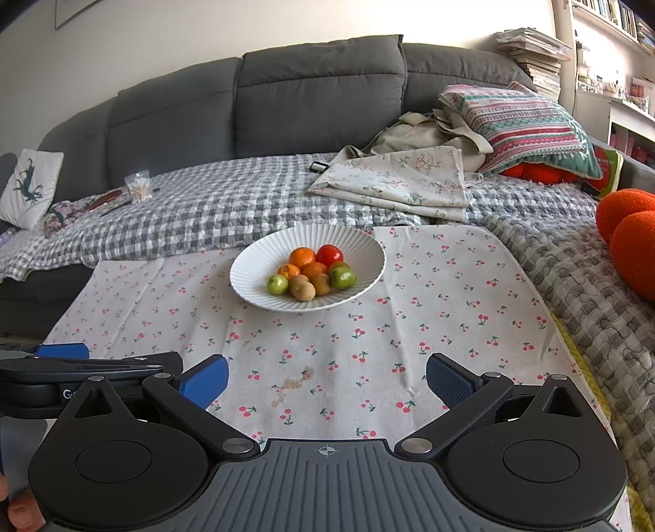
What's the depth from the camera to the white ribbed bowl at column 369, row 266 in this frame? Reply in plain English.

The distance from the camera to the white ribbed bowl at column 369, row 266 comes out to 417 millimeters.

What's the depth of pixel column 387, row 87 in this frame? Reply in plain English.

The distance from the camera to pixel column 387, row 87 comes out to 848 millimeters.

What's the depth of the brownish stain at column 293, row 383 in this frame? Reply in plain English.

The distance from the camera to the brownish stain at column 293, row 383 comes out to 307 millimeters.

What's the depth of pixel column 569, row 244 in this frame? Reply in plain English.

The distance from the camera to pixel column 569, row 244 comes out to 350 millimeters.

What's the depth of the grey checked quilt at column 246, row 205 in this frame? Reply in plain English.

The distance from the camera to the grey checked quilt at column 246, row 205 comes out to 573 millimeters.

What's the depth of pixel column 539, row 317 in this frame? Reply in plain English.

The distance from the camera to pixel column 539, row 317 comes out to 312 millimeters.

